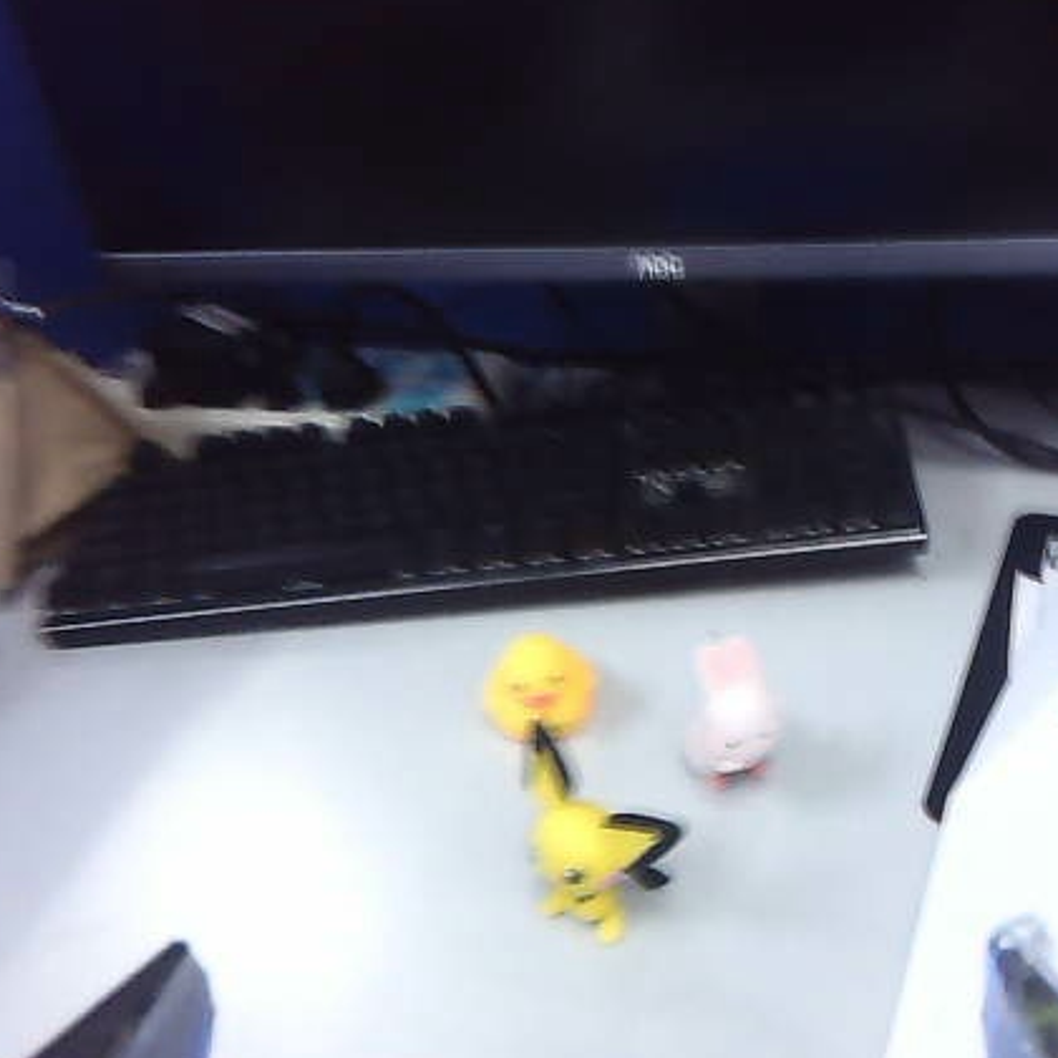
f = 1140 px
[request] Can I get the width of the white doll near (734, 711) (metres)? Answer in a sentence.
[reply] In reality, the white doll near (734, 711) is 0.029 m wide.
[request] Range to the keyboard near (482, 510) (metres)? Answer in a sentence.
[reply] From the lens, the keyboard near (482, 510) is about 0.550 m away.
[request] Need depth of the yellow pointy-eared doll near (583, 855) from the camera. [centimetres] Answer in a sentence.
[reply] The yellow pointy-eared doll near (583, 855) is at a depth of 36.7 cm.
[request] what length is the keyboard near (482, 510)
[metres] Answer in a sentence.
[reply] The object referred to as the keyboard near (482, 510) is roughly 0.417 m long.
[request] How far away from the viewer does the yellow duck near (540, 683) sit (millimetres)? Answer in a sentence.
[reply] From the viewpoint of this photo, the yellow duck near (540, 683) is 455 mm away.
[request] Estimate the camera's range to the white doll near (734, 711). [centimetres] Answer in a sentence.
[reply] Looking through the camera, the white doll near (734, 711) is about 40.1 cm away.
